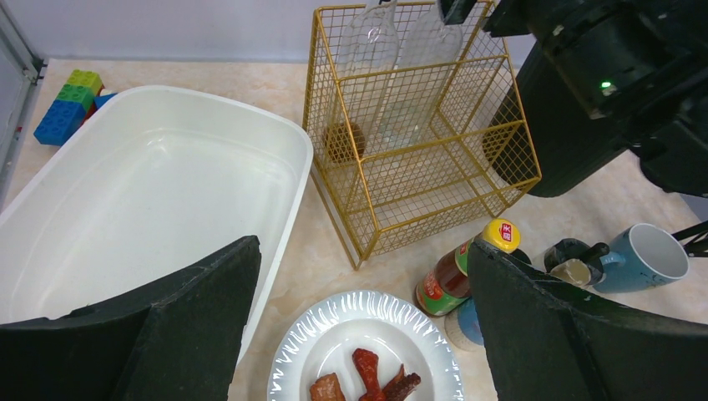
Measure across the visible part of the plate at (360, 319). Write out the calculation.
Physical span ≈ 19.1 cm
Edge pixels: (280, 345), (449, 345)
Apparent span = 449 - 280 = 169 px
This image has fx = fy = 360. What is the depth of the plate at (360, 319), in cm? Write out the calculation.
Distance from the camera = focal length × physical span / apparent span = 360 × 19.1 / 169 = 40.7 cm
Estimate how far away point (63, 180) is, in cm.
41.2
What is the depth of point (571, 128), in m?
0.49
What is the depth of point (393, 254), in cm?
51.1
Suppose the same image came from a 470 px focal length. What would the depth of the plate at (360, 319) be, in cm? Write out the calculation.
Distance from the camera = focal length × physical span / apparent span = 470 × 19.1 / 169 = 53.1 cm
